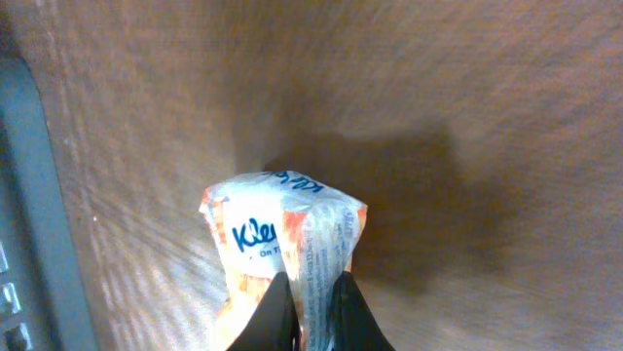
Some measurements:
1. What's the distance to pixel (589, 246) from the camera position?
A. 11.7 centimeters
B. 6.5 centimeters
B.
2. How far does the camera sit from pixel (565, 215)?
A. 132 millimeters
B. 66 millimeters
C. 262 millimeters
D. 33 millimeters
B.
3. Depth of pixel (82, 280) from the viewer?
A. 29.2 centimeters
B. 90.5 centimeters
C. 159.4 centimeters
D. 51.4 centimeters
A.
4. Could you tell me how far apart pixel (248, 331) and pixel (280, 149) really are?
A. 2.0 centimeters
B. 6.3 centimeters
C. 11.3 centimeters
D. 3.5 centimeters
B.
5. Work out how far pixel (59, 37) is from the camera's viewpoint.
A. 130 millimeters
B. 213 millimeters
B.
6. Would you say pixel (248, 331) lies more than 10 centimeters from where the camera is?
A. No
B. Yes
A.
